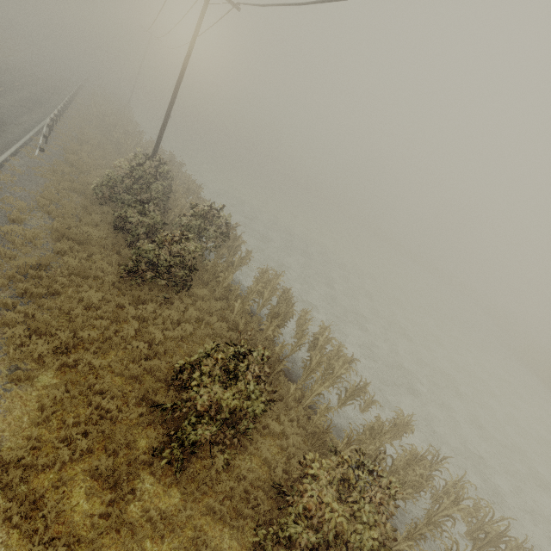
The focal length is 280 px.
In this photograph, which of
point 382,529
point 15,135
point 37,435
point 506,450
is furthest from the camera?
point 15,135

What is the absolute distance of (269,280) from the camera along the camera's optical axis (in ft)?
50.1

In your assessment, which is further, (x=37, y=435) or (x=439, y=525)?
(x=439, y=525)

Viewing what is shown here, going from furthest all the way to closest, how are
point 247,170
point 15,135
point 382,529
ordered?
point 247,170 > point 15,135 > point 382,529

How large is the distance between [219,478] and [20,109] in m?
29.7

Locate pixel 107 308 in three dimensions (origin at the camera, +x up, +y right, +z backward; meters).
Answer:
(-1.14, -5.79, -9.48)

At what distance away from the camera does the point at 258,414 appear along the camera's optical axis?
634cm

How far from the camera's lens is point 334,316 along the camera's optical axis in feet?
62.2

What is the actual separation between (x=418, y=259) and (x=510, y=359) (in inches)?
1304

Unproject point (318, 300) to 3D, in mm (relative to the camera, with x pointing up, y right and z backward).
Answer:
(-1783, 3159, -20016)

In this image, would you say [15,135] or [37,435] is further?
[15,135]

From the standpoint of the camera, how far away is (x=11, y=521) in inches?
191

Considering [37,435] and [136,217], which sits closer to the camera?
[37,435]

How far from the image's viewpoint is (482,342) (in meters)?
32.4

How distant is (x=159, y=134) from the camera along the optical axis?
51.2 feet

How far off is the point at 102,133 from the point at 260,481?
3189 cm

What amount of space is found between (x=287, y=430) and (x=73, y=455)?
18.6ft

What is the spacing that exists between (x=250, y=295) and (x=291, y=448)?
7099 millimetres

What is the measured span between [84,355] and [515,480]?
64.0 feet

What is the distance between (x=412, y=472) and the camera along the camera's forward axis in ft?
30.0
